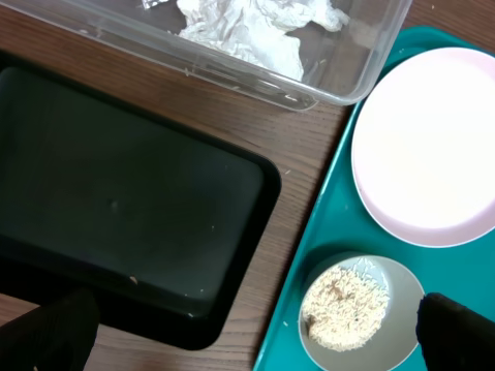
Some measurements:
[request] What is the forward (approach-axis) distance from the jaw tips to the white bowl @ column 447, row 137?
[reply] About 24.7 centimetres.
[request] How far does the white bowl @ column 447, row 137 sit to either side of the jaws?
[reply] Right by 18.6 centimetres.
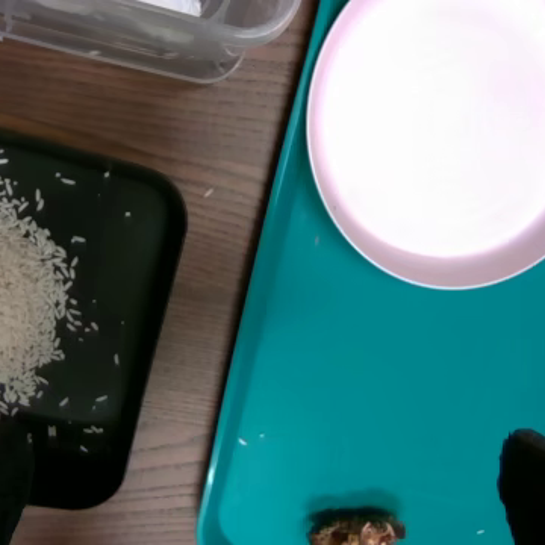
[request] What is the forward (approach-axis) distance from the jaw tips to the teal tray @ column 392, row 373?
[reply] About 18.8 centimetres.
[request] How far does the plate @ column 467, row 103 sit to either side of the jaws?
[reply] Right by 11.6 centimetres.
